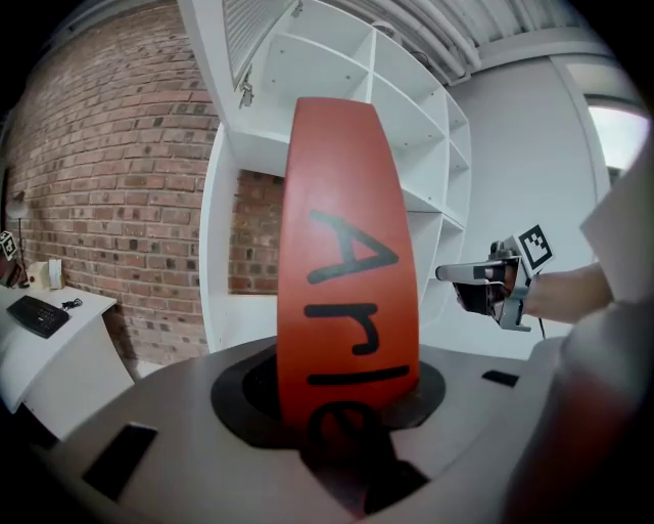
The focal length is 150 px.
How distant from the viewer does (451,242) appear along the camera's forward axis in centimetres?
65.3

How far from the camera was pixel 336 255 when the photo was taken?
0.198 feet

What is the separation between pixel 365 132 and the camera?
0.233 ft

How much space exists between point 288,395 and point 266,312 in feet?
1.819

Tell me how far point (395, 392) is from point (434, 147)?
79.1 centimetres

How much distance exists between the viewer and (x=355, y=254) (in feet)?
0.199

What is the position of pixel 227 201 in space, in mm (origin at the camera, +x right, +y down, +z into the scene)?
(-253, -155, 345)

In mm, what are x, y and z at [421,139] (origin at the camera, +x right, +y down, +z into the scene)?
(407, -516, 492)

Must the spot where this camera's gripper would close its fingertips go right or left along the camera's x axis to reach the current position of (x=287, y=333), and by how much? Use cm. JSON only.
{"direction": "left", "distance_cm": 2.2}

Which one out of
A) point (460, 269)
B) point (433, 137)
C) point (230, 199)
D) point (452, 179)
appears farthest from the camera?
point (452, 179)

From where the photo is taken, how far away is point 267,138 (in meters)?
0.234

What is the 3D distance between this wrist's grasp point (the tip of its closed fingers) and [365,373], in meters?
0.058

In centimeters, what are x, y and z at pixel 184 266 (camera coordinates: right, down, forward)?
(-52.7, 2.1, 45.9)

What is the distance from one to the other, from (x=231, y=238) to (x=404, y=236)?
0.588m

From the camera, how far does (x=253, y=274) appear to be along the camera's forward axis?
1.882ft

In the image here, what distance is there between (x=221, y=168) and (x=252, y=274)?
417 mm

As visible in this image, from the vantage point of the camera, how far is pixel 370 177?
2.60 inches

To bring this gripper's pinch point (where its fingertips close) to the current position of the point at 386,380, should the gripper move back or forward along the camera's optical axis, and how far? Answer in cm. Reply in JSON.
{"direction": "back", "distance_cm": 5.8}

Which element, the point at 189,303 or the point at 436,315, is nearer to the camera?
the point at 189,303

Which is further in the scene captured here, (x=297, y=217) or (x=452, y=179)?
(x=452, y=179)

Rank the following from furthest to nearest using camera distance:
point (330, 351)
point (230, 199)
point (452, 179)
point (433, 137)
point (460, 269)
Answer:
point (452, 179)
point (433, 137)
point (230, 199)
point (460, 269)
point (330, 351)

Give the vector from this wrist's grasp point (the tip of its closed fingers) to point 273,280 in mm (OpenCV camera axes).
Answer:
(-222, 28, 501)

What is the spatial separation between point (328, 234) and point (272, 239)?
0.551 m

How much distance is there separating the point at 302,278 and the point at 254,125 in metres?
0.576

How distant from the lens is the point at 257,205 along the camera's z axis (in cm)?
51.3

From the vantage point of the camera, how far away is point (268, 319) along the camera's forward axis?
20.71 inches

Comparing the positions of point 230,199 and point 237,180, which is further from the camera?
point 237,180
